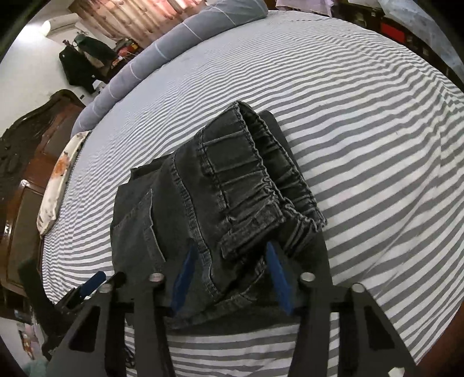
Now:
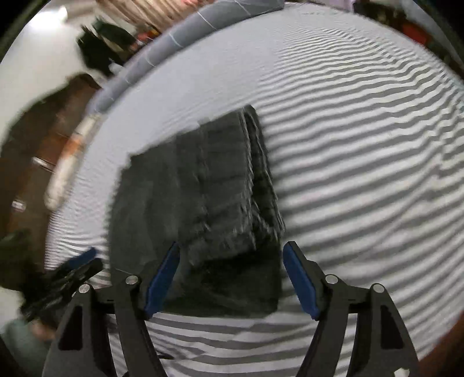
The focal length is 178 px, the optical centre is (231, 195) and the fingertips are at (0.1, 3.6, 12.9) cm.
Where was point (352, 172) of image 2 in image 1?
[373, 170]
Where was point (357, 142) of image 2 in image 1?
[372, 143]
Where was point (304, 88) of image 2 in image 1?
[313, 94]
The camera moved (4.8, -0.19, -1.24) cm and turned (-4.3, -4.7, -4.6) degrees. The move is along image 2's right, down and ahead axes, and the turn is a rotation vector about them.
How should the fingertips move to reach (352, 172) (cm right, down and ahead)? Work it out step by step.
In image 1: (373, 170)
Lens distortion: too large to triangulate
Depth ≈ 13.5 cm
Right of the camera ≈ 11.0 cm
Down from the camera ≈ -2.0 cm
Offset = (right, down, depth) − fingertips = (11.0, -2.0, 13.5) − (0.1, 3.6, 12.9) = (10.9, -5.6, 0.6) cm
Would the fingertips close on that exact spot? no
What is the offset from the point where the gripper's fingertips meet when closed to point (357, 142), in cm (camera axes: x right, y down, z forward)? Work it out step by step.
In image 1: (372, 143)
Lens distortion: too large to triangulate
Depth ≈ 14.1 cm
Right of the camera ≈ 12.6 cm
Down from the camera ≈ -5.3 cm
Offset = (right, down, depth) − fingertips = (12.6, -5.3, 14.1) − (0.1, 3.6, 12.9) = (12.5, -8.9, 1.2) cm
Would the fingertips close on that exact spot? no
